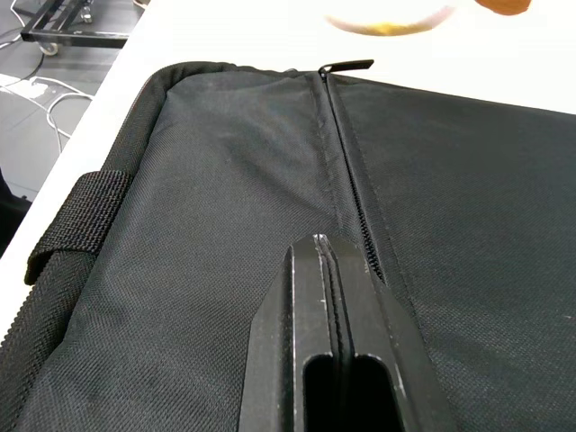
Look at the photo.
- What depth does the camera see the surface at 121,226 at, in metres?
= 0.122
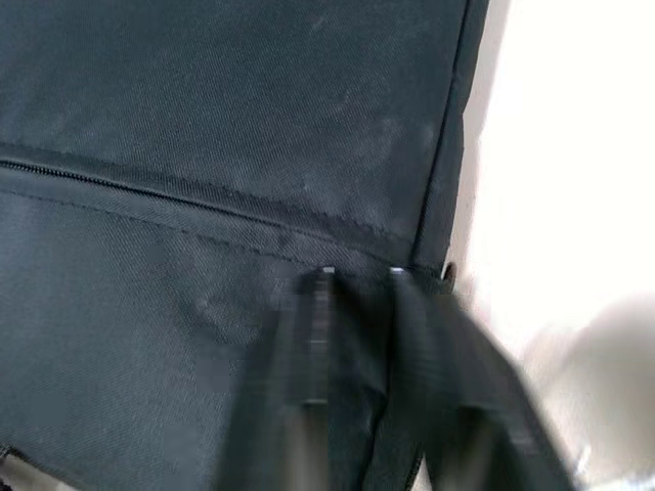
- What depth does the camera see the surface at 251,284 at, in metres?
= 0.106
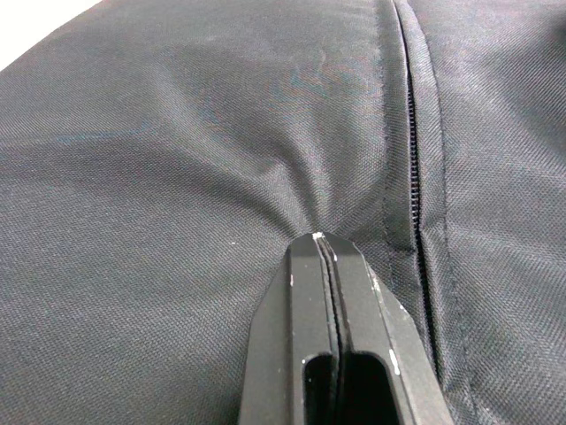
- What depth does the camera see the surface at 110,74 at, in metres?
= 0.145
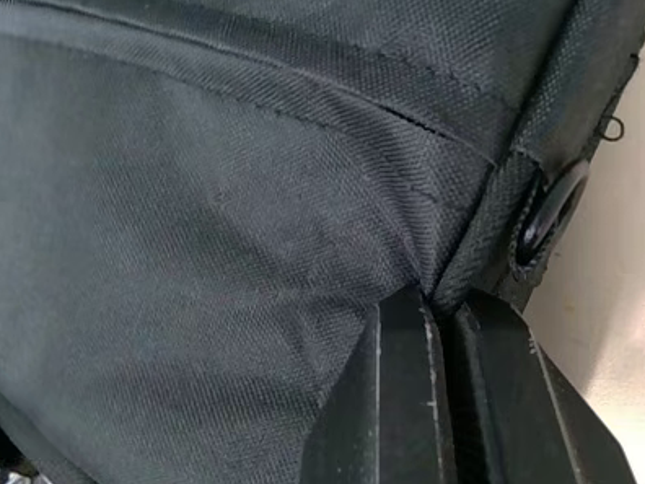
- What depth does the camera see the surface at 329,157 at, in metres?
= 0.105
